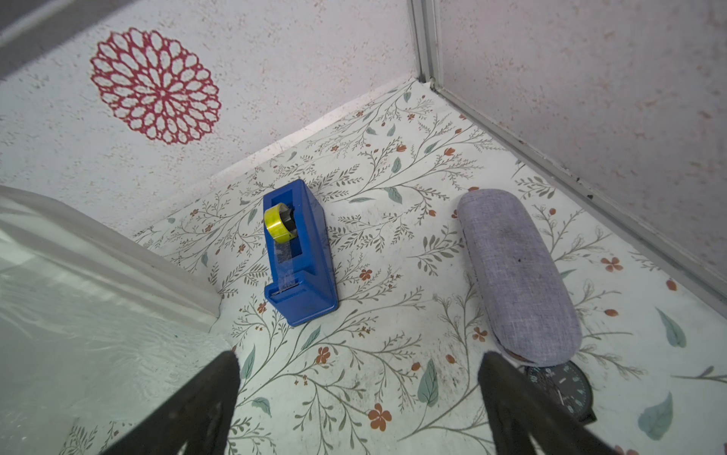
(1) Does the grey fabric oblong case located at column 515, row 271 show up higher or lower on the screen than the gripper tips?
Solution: higher
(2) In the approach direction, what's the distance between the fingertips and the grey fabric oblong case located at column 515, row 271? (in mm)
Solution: around 103 mm
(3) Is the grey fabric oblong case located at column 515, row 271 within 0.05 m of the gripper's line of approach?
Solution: no
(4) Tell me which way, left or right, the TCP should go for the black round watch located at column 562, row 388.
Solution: right
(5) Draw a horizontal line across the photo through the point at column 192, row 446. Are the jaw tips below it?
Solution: no
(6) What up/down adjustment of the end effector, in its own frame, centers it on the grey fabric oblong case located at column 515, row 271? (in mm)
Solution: down: 34 mm
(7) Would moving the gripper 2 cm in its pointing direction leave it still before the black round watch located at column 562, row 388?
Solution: yes
